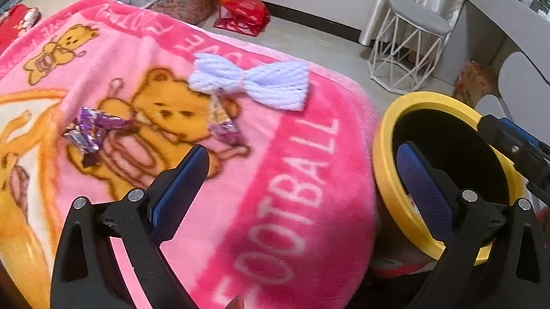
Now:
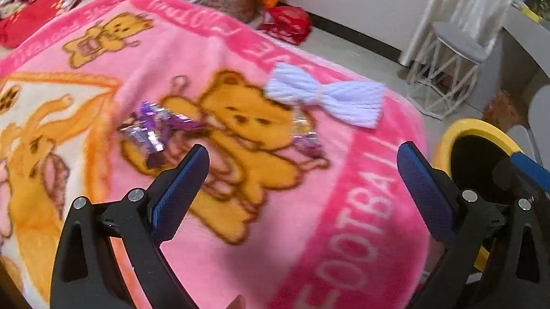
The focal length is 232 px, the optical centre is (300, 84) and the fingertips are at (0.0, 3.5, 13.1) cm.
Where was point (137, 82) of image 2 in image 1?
[80, 90]
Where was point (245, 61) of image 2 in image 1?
[175, 56]
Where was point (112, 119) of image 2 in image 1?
[58, 126]
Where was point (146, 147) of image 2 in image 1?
[83, 148]
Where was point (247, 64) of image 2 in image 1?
[176, 59]
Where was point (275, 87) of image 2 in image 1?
[197, 78]
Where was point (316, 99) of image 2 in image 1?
[238, 86]
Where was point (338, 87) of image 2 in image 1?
[259, 71]
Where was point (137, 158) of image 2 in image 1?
[77, 160]
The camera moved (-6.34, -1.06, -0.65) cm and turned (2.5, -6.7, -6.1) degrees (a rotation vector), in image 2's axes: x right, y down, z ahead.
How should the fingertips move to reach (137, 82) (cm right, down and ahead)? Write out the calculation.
Match in image 1: (80, 90)
Lens distortion: too large to triangulate
Estimated depth ~ 24.5 cm
Right of the camera ~ -20.9 cm
Down from the camera ~ -0.3 cm
From the fingertips = (right, down, depth) - fingertips = (-20.9, -0.3, 24.5) - (0.0, 3.5, 13.1) = (-20.9, -3.8, 11.4) cm
If I closed now, would that point be between the fingertips? no
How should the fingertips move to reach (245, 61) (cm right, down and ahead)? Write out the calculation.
Match in image 1: (175, 56)
Lens distortion: too large to triangulate
Estimated depth ~ 32.8 cm
Right of the camera ~ -7.8 cm
Down from the camera ~ -3.4 cm
From the fingertips = (right, down, depth) - fingertips = (-7.8, -3.4, 32.8) - (0.0, 3.5, 13.1) = (-7.8, -6.9, 19.7) cm
If I closed now, would that point be between the fingertips? no
